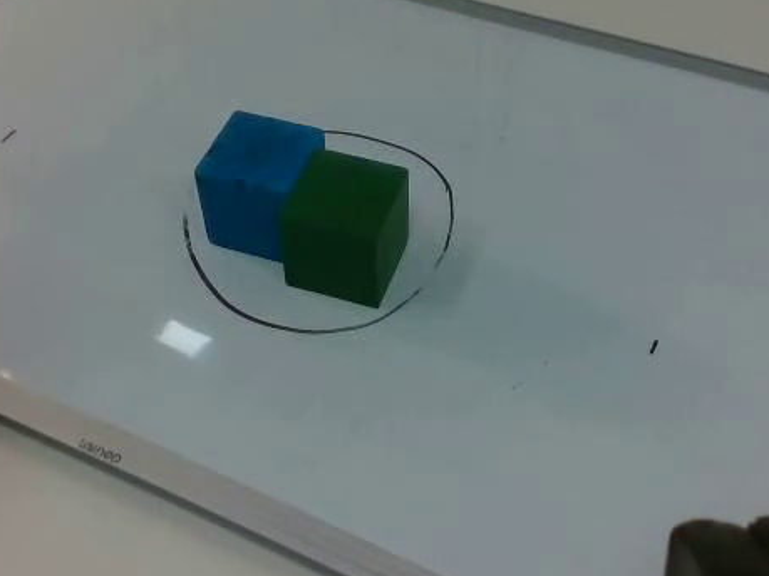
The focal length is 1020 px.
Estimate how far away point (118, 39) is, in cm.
65.8
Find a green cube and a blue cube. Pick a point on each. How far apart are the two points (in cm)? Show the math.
Green cube: at (345, 206), depth ≈ 47.2 cm
Blue cube: at (248, 169), depth ≈ 48.8 cm
Difference in the image plane ≈ 5.0 cm
Depth difference = 48.8 - 47.2 = 1.6 cm
Straight-line distance = √(difference in the image plane² + depth difference²) = √(5.0² + 1.6²) = 5.2 cm
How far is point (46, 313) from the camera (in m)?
0.507
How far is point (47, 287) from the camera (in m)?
0.518
